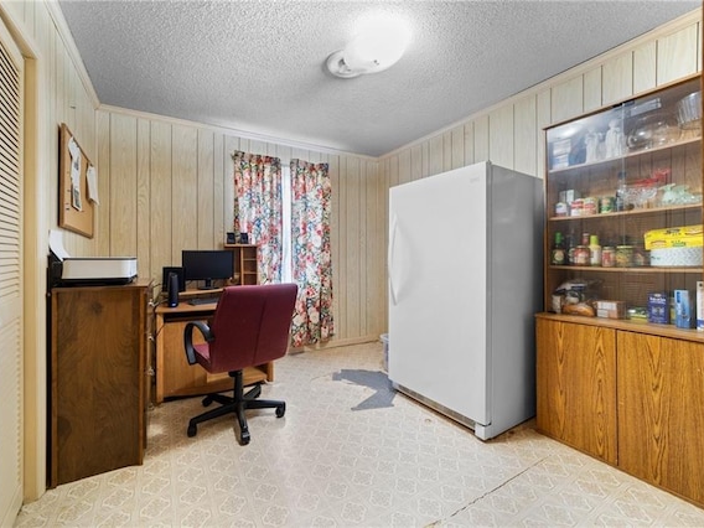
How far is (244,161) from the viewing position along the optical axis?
3.41 m

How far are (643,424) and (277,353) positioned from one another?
2030mm

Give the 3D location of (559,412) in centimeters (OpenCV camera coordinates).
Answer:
(124, 89, 203)

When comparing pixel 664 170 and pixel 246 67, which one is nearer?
pixel 664 170

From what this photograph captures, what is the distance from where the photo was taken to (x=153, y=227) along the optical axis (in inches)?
120

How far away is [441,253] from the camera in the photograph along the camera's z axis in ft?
7.46

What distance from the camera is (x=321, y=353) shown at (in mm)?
3770

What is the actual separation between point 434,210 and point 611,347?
49.7 inches

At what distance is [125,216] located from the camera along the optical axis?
9.56 feet

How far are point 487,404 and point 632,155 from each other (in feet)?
5.38

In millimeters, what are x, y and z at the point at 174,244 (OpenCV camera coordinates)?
(-1739, -188, 3137)

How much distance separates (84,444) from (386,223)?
11.9 feet

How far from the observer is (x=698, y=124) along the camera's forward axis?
171cm

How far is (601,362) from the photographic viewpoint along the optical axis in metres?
1.86

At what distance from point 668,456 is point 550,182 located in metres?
1.57

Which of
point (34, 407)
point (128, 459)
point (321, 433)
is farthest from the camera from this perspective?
point (321, 433)

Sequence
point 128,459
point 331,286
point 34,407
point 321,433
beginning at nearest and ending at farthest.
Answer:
point 34,407 → point 128,459 → point 321,433 → point 331,286

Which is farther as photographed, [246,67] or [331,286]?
[331,286]

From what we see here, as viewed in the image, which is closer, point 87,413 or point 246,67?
point 87,413

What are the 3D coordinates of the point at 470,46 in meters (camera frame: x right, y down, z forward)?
(0.74, -1.37, 2.11)

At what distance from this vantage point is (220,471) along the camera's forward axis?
65.8 inches

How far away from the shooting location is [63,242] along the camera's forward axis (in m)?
1.84

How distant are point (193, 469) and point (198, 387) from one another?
102 centimetres
